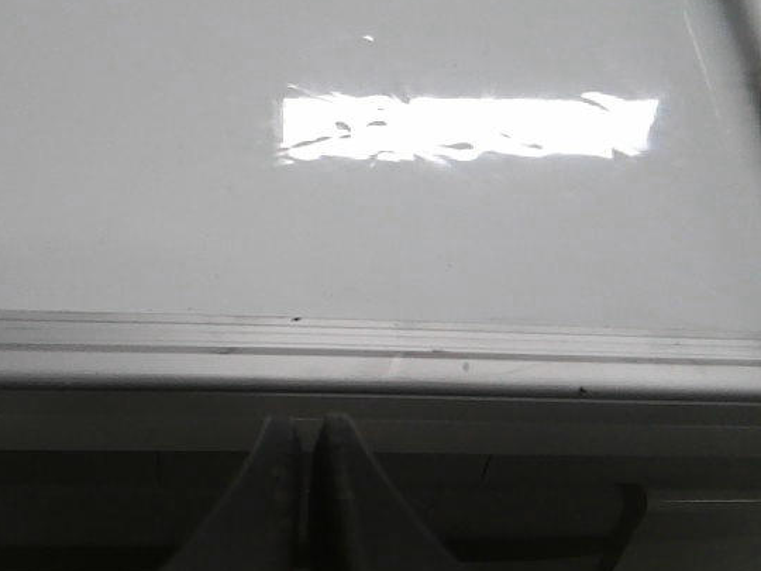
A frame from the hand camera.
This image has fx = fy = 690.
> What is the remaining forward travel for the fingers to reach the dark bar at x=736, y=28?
Roughly 16.6 cm.
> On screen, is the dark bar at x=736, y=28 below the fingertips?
No.
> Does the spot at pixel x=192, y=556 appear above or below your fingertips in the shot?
Below.
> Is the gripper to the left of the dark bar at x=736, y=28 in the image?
Yes.
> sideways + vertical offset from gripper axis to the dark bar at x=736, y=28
15.5 cm to the right, 6.4 cm up.
